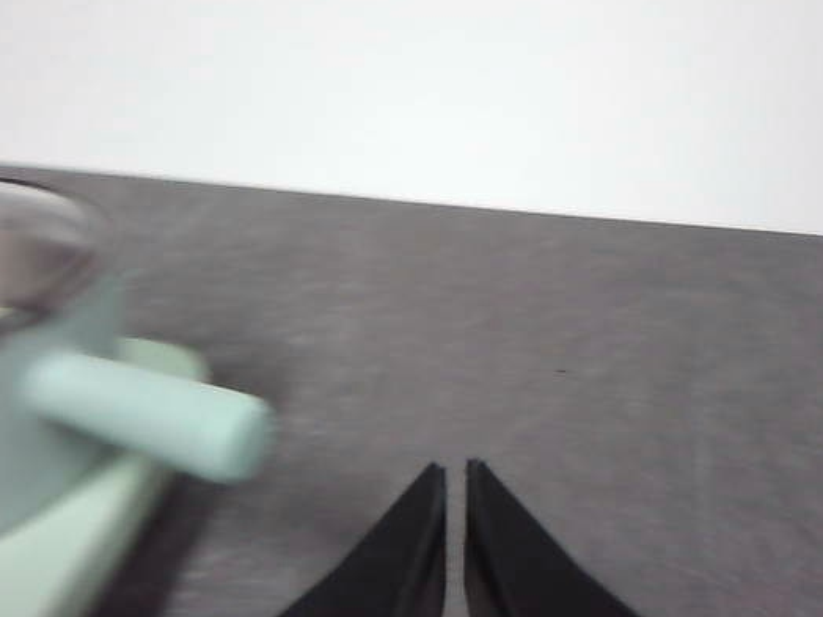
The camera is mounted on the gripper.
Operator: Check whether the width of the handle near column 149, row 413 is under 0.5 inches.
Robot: No.
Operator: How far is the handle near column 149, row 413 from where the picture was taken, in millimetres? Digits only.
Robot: 240
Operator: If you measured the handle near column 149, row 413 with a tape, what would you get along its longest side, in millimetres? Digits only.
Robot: 88
